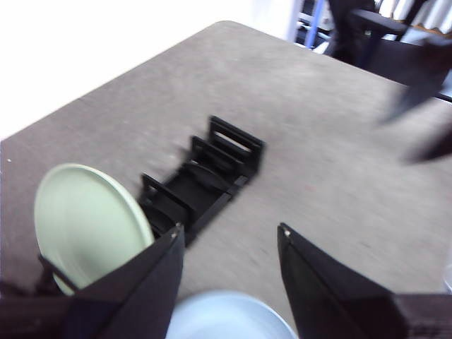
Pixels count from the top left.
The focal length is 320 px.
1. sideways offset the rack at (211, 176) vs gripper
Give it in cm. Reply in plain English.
The off-center distance of the rack at (211, 176) from the gripper centerline is 3.5 centimetres to the left.
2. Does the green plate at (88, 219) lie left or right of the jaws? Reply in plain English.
The side of the gripper that the green plate at (88, 219) is on is the left.
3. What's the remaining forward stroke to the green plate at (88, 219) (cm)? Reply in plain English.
The fingertips would draw even with the green plate at (88, 219) after a forward move of 24.1 centimetres.
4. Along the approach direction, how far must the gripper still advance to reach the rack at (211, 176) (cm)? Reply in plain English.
The forward distance from the fingertips along the approach axis to the rack at (211, 176) is 40.3 centimetres.
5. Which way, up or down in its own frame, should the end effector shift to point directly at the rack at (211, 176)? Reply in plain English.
In the end effector's frame, pointing straight at the rack at (211, 176) requires the gripper to move down.
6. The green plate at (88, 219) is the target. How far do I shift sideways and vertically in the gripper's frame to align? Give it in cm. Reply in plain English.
To line the gripper up with the green plate at (88, 219) in its own frame, it should move 17.8 centimetres to the left and 12.7 centimetres down.
